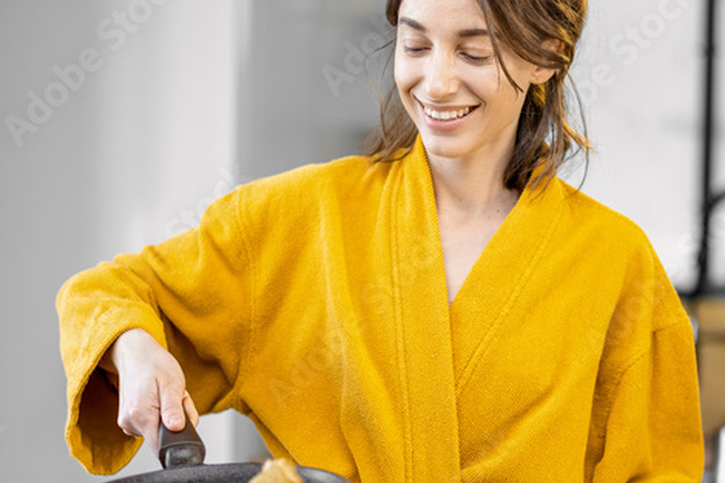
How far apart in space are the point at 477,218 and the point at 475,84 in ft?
0.65

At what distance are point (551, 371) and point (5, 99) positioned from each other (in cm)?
157

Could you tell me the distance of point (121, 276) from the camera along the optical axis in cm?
156

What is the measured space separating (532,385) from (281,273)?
308 mm

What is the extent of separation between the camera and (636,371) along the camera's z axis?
5.18 ft

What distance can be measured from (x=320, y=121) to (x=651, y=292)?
50.5 inches

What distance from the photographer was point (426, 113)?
150 cm

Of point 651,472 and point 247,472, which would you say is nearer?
point 247,472

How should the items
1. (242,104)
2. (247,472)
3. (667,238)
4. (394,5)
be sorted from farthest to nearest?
(667,238) → (242,104) → (394,5) → (247,472)

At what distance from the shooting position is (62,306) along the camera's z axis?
150cm

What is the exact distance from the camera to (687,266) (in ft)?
10.2

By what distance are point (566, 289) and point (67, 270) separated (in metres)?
1.40

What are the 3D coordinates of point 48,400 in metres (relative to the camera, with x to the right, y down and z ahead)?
(-0.58, 0.30, 2.76)

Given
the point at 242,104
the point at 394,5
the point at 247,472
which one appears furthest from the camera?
the point at 242,104

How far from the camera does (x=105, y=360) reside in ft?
4.72

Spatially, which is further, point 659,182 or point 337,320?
point 659,182

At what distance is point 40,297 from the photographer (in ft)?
9.07

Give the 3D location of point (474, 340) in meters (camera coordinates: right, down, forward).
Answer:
(0.12, 0.11, 1.55)

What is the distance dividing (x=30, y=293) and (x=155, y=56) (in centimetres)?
51

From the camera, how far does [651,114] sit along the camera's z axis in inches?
124

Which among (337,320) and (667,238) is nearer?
(337,320)

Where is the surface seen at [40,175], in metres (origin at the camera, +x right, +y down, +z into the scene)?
(-0.59, -0.12, 2.76)

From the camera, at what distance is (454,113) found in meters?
1.49
